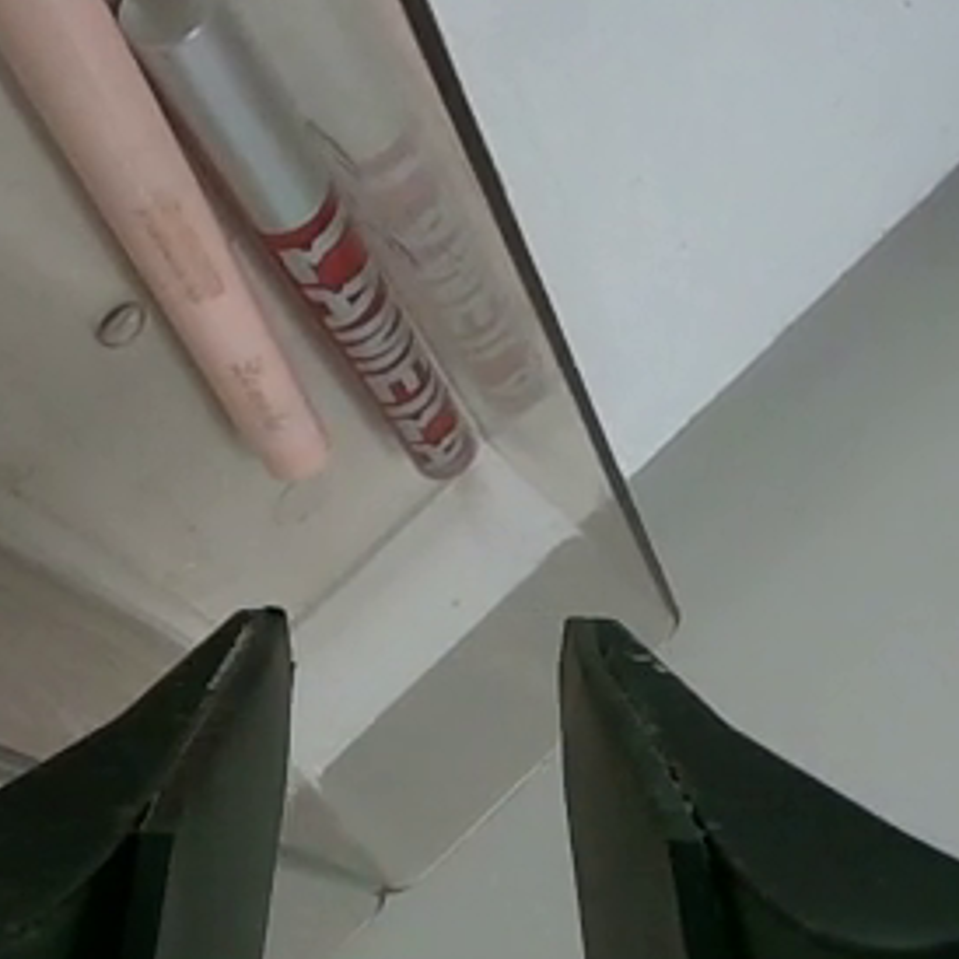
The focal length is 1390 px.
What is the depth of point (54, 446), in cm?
21.0
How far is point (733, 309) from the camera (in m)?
0.348
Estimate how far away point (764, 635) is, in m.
0.432
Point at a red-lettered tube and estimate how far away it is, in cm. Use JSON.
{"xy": [246, 127], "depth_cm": 17.2}
